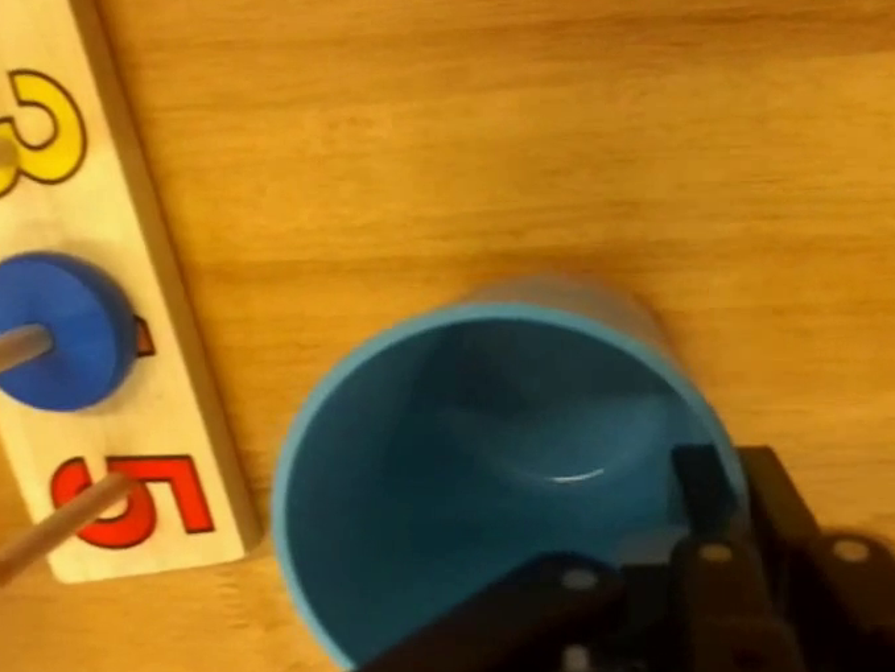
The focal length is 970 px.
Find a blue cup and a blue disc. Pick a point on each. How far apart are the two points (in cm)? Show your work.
Blue cup: at (508, 442), depth: about 23.4 cm
Blue disc: at (79, 325), depth: about 22.2 cm
Offset across the image: about 10.1 cm
Depth offset = 23.4 - 22.2 = 1.2 cm
Straight-line distance = sqrt(offset across the image^2 + depth offset^2) = sqrt(10.1^2 + 1.2^2) = 10.2 cm
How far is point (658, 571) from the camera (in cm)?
13.2
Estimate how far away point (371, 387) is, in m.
0.180
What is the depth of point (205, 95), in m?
0.221
